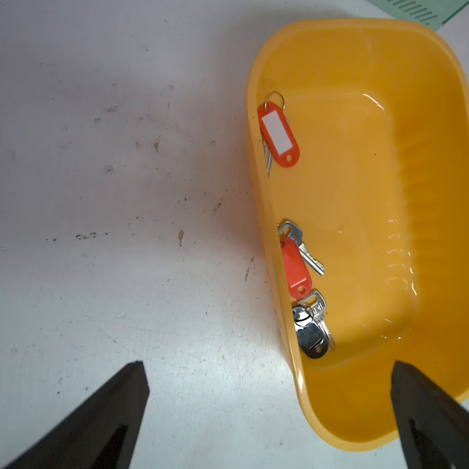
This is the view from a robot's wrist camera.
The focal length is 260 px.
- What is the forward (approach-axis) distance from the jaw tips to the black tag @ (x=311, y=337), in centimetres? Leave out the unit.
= 9
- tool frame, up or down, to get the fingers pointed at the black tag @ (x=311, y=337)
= down
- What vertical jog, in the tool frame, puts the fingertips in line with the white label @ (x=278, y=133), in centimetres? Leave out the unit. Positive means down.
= -6
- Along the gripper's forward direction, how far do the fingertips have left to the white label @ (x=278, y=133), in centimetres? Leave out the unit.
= 15
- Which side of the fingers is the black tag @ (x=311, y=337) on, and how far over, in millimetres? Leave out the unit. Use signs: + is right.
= 37
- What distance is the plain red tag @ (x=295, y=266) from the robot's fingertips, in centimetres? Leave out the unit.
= 12
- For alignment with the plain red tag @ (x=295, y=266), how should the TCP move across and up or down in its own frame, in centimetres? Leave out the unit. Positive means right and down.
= (2, 3)
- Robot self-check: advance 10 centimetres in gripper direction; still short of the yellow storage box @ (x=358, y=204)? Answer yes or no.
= yes
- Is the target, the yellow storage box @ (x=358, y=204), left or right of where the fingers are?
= right
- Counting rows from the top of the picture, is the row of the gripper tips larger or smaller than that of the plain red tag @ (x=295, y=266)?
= larger
